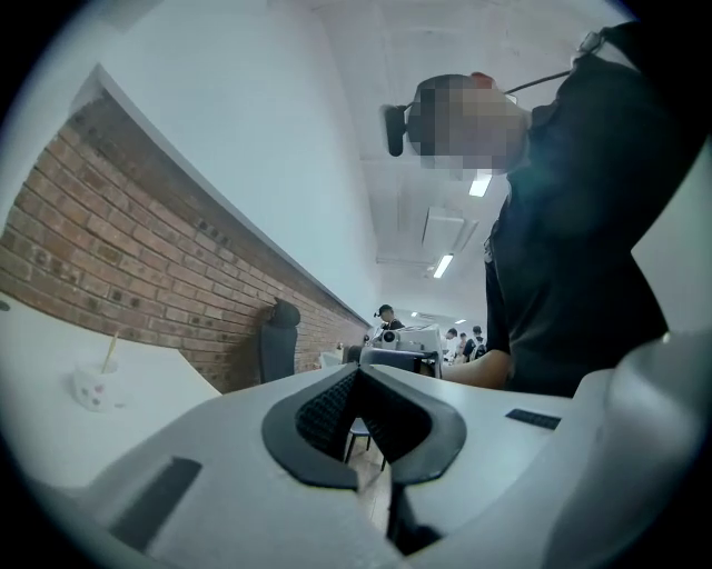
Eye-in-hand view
Compute the norm of the vector from the spot at pixel x=337, y=209 to the spot at pixel x=350, y=206.
(a) 0.6 feet (b) 1.2 feet
Answer: (b)
Distance, the spot at pixel x=385, y=267 to the spot at pixel x=359, y=172?
(a) 4.7 feet (b) 9.0 feet (c) 2.5 feet
Answer: (b)
What distance is the spot at pixel x=385, y=267 from the camera at?
(a) 14.3 feet (b) 7.9 feet
Answer: (a)
How far would I have to move to get from the spot at pixel x=447, y=260 to the spot at pixel x=318, y=273 in a straight line?
(a) 16.8 feet (b) 8.8 feet
Answer: (b)
In terms of distance from the camera, by what margin does the spot at pixel x=318, y=273 exceed the spot at pixel x=264, y=155?
(a) 5.4 feet (b) 2.5 feet (c) 3.6 feet (d) 8.1 feet
Answer: (b)
Between the spot at pixel x=350, y=206 and the spot at pixel x=337, y=209, which is at greater depth?
(a) the spot at pixel x=337, y=209 (b) the spot at pixel x=350, y=206
Answer: (b)
